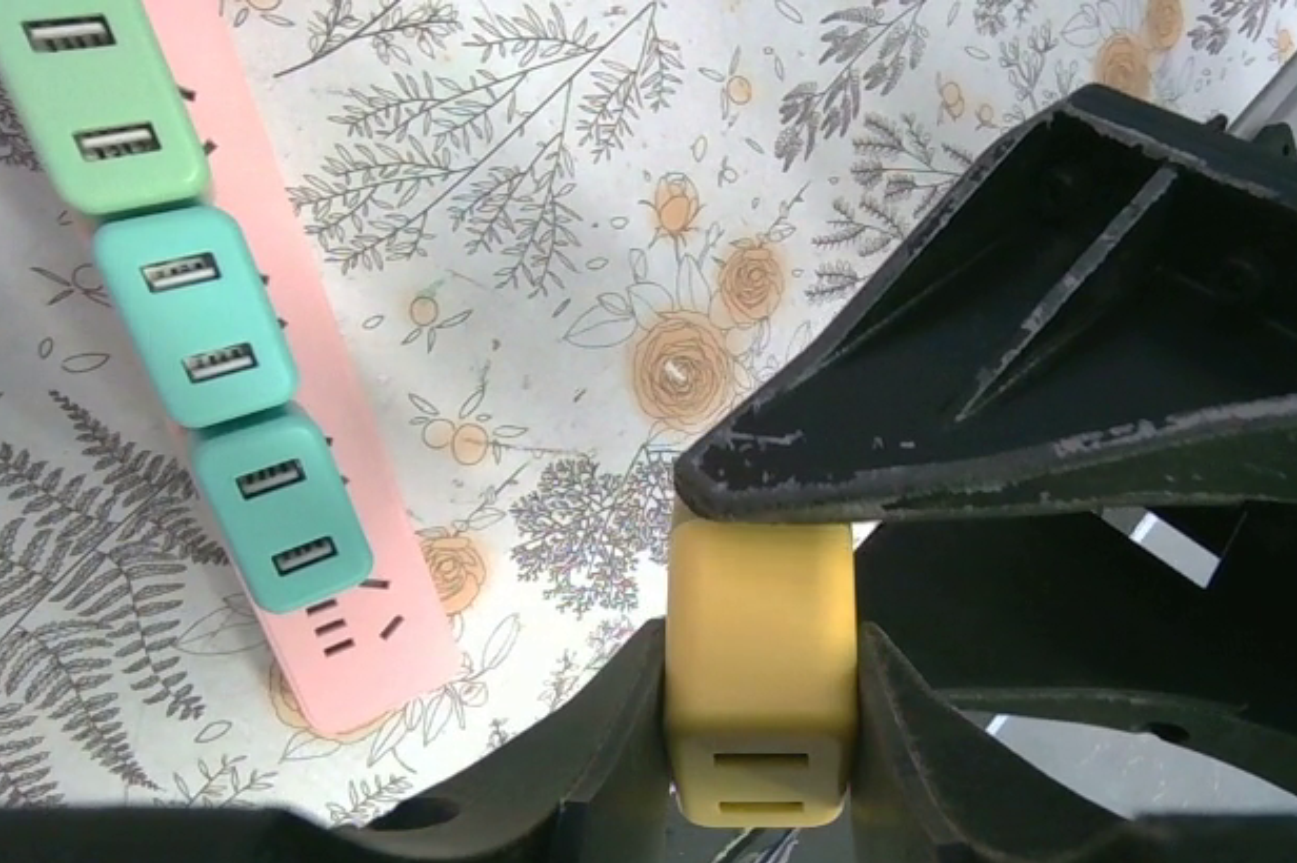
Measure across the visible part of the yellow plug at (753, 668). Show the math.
True span ≈ 2.5 cm
Endpoints: (667, 666), (856, 671)
Span in pixels = √((856 − 667)² + (671 − 666)²) = 189 px
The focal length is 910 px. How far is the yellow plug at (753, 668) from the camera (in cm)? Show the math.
Depth = focal length × true span ÷ span in pixels = 910 × 2.5 ÷ 189 = 12.0 cm
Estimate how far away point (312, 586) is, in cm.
19.6
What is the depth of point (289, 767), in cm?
26.9
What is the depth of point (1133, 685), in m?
0.16
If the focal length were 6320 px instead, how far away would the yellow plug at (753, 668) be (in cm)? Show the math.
Depth = focal length × true span ÷ span in pixels = 6320 × 2.5 ÷ 189 = 83.6 cm
